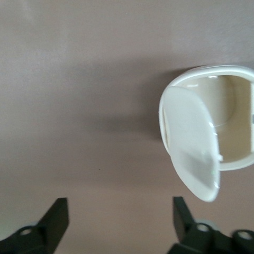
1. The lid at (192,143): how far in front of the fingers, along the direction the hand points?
0.065 meters
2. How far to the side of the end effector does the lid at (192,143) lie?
right 0.070 meters
